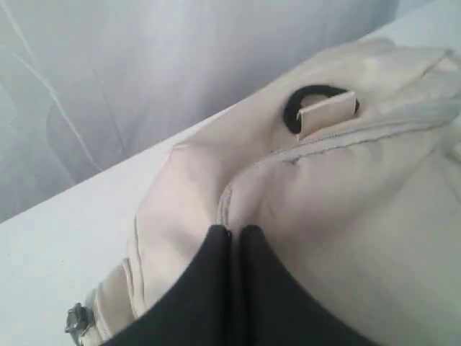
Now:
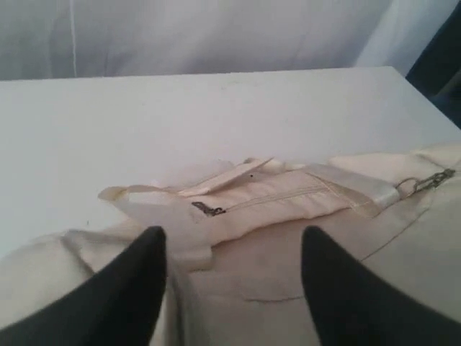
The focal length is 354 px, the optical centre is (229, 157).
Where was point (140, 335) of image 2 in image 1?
on the gripper
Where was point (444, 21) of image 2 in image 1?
out of view
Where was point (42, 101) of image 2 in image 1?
[63, 219]
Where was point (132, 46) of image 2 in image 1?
[140, 109]
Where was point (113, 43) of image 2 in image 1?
[118, 116]
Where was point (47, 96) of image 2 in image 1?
[67, 211]
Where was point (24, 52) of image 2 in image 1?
[30, 166]
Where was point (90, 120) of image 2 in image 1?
[119, 222]
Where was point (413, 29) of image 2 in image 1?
out of view
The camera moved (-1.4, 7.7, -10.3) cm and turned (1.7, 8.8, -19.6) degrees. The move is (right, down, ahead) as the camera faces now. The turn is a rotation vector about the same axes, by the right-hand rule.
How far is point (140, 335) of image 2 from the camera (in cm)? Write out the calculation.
In image 1: it moves with the camera, so can't triangulate
Estimated depth ≈ 9.2 cm
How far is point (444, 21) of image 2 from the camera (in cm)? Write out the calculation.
In image 1: out of view, so can't triangulate
Estimated depth ≈ 87.3 cm
